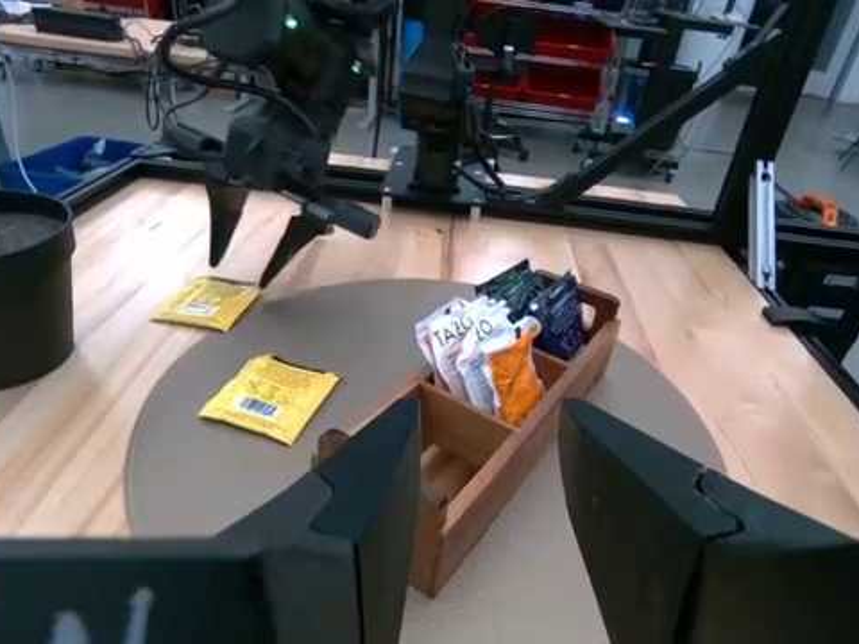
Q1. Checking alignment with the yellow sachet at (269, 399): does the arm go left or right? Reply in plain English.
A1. Looks like left.

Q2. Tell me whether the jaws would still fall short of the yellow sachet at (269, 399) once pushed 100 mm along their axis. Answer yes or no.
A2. yes

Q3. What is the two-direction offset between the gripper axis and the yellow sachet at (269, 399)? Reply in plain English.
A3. It's 123 mm left and 120 mm down.

